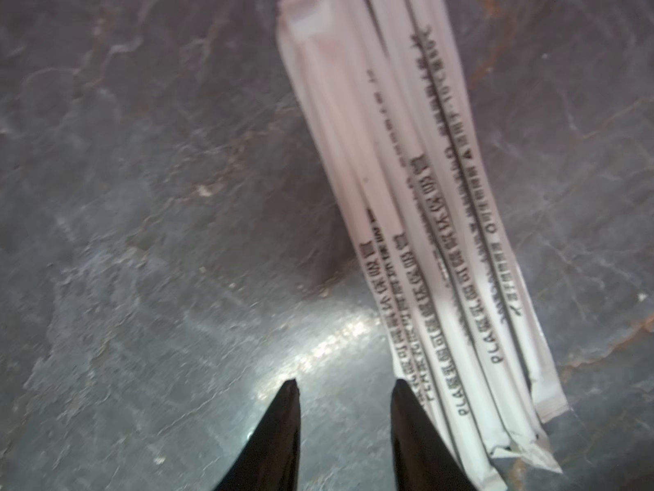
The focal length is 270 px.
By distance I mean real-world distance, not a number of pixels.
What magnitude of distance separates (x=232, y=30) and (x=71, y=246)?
0.359 ft

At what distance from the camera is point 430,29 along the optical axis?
9.5cm

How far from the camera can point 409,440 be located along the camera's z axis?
0.229 feet

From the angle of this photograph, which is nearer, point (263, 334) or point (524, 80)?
point (524, 80)

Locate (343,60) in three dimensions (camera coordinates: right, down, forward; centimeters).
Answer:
(0.6, -6.3, 9.9)

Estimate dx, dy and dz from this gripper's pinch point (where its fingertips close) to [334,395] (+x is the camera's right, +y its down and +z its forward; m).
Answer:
(-0.002, 0.019, 0.040)

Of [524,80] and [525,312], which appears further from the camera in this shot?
[525,312]

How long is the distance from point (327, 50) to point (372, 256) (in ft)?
0.25

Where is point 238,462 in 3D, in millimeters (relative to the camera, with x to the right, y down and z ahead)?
(-20, 46, 65)

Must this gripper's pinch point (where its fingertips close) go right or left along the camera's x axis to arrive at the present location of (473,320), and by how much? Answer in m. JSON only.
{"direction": "right", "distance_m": 0.060}

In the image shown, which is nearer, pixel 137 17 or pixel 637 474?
pixel 137 17

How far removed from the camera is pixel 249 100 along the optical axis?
0.349 ft

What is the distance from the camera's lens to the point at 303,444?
145mm

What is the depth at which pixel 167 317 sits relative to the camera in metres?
0.13

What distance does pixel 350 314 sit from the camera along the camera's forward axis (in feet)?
0.41

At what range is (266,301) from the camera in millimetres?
126

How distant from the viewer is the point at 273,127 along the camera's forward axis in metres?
0.11

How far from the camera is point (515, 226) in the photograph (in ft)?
0.36

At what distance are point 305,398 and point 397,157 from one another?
4.48 inches

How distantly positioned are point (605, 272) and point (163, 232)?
0.19m

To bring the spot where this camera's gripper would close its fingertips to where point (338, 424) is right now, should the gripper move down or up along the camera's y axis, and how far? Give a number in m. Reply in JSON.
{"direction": "down", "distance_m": 0.035}

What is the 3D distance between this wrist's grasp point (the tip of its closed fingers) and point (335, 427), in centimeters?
5.8

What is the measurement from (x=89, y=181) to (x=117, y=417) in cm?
11.1

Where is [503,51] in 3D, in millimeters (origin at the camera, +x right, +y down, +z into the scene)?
(65, -66, 96)
